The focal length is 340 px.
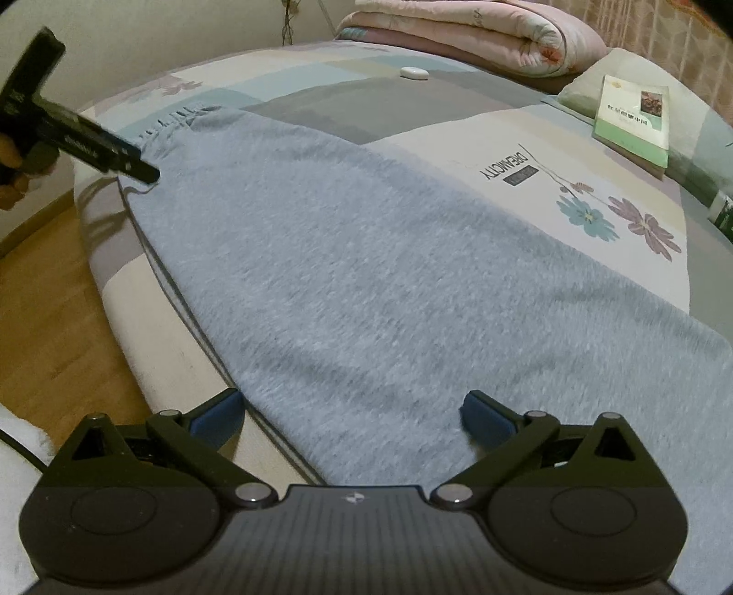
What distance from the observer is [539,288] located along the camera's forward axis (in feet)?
0.620

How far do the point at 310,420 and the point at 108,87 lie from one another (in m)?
1.667

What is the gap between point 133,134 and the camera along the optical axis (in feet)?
1.213

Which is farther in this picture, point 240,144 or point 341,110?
point 341,110

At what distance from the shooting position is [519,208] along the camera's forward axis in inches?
10.21

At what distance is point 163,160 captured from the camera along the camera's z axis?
28.2cm

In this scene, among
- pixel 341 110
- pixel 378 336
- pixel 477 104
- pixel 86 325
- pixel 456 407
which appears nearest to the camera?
pixel 456 407

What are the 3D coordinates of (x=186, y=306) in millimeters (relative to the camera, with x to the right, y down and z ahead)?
(-98, -5, 179)

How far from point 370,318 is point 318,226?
80 mm

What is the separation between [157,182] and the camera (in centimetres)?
25.5

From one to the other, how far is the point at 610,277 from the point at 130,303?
32.7 centimetres

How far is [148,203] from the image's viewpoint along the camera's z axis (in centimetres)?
23.7

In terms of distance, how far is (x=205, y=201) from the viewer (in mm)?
234

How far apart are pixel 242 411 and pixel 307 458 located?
34 mm

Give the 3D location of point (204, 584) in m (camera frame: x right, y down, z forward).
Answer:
(-0.021, 0.037, 0.032)

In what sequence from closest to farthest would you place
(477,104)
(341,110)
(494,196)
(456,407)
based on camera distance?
(456,407), (494,196), (341,110), (477,104)

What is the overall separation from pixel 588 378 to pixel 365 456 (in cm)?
12.5

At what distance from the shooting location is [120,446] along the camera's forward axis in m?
0.063

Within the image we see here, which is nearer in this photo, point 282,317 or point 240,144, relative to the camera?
point 282,317

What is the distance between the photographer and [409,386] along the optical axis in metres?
0.148

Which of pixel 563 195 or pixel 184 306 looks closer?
pixel 184 306

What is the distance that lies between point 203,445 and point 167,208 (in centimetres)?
22.5

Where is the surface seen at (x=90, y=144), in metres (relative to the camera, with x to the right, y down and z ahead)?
(-0.198, -0.127, 0.170)
